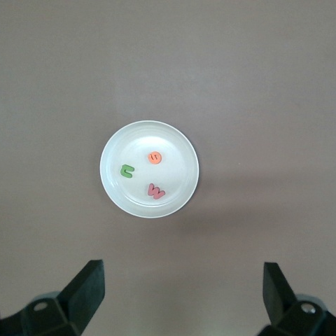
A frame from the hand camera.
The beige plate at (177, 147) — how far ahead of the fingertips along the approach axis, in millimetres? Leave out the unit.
398

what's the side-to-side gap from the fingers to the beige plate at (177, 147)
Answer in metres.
0.040 left

